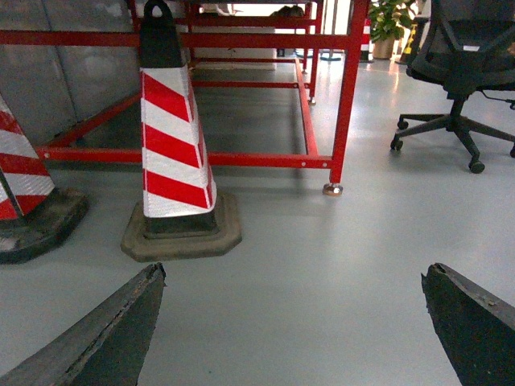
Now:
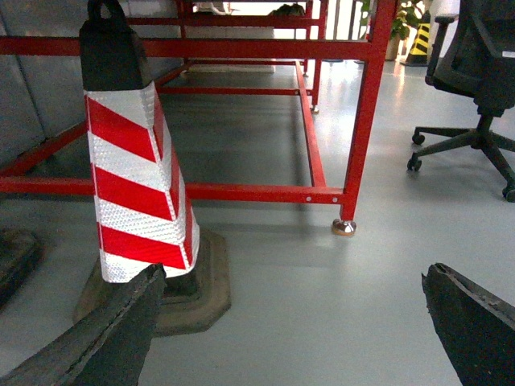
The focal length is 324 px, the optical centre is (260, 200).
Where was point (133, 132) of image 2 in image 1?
[174, 98]
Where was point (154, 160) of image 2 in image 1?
[187, 120]
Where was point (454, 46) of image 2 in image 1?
[427, 42]
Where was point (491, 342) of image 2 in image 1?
on the gripper
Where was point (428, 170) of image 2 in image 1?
[409, 150]
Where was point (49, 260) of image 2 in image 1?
[94, 211]
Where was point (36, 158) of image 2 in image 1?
[74, 136]
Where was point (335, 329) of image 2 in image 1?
[322, 255]
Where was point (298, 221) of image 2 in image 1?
[295, 186]
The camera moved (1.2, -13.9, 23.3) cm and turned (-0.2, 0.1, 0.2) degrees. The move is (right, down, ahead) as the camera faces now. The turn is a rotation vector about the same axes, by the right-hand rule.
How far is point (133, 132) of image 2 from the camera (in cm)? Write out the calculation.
Same point in image 1: (174, 98)
Lens distortion: small
Corrected for the turn = (174, 98) rotated by (0.2, -0.1, -0.2) degrees = (173, 97)
Disparity in x = 173 - 133 = 40 px
Pixels from centre = 173 - 260 = -87 px
Depth = (focal length * move right - pixels from centre * move ahead) / disparity = (324 * 1.2 - (-87) * 23.3) / 40 = (388.8 - (-2027.1)) / 40 = 2415.9 / 40 = 60.4 cm
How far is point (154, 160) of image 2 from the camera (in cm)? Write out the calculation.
Same point in image 1: (187, 120)
Lens distortion: small
Corrected for the turn = (187, 120) rotated by (0.2, -0.1, -0.2) degrees = (186, 119)
Disparity in y = 119 - 160 = -41 px
Pixels from centre = 119 - 200 = -81 px
Depth = (focal length * move down - pixels from centre * move ahead) / disparity = (324 * (-13.9) - (-81) * 23.3) / (-41) = (-4503.6 - (-1887.3)) / (-41) = -2616.3 / (-41) = 63.8 cm
